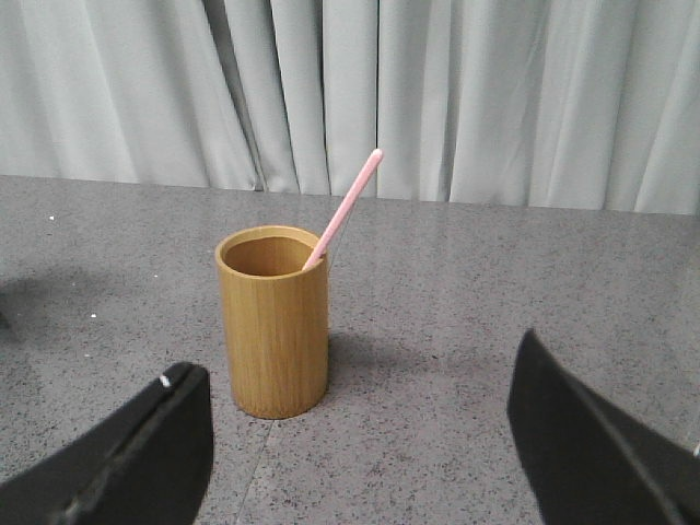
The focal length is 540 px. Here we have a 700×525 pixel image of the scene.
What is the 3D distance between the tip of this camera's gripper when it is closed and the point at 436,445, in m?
0.31

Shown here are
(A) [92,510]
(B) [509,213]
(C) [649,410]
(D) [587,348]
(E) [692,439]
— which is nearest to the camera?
(A) [92,510]

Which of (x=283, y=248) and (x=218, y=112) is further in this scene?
(x=218, y=112)

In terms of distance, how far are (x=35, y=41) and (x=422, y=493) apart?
2.690 feet

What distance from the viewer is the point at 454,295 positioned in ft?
1.90

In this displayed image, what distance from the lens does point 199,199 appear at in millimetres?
813

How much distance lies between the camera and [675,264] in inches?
25.10

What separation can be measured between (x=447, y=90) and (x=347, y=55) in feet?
0.47

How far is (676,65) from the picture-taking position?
2.206 feet

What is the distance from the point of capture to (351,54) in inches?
28.36

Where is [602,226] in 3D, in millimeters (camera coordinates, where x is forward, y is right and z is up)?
(727, 343, 31)

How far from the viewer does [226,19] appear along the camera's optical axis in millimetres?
721

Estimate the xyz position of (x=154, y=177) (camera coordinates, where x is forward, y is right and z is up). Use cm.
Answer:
(86.3, -30.6, 11.5)

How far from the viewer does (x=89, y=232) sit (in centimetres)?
71.4

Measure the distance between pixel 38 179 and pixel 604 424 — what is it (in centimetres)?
97.5

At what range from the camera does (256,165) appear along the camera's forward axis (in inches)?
32.43

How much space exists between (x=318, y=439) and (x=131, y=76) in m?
0.61

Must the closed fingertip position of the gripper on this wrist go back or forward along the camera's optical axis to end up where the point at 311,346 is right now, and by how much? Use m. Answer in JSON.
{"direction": "forward", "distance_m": 0.288}

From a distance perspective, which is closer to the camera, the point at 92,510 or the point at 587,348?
the point at 92,510

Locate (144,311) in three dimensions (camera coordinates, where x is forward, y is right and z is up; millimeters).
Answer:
(557, -207, -63)

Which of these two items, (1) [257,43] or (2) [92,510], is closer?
(2) [92,510]

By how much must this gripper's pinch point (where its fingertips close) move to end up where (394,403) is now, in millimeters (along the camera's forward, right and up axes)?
(323, 36, -93)

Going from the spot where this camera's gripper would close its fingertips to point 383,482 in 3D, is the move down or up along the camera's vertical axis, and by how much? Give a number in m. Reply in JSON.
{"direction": "down", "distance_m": 0.129}

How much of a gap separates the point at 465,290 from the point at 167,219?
1.380ft

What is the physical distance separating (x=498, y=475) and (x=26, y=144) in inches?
33.57

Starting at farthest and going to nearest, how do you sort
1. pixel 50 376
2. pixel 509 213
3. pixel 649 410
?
pixel 509 213
pixel 50 376
pixel 649 410

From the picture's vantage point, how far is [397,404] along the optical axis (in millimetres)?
438
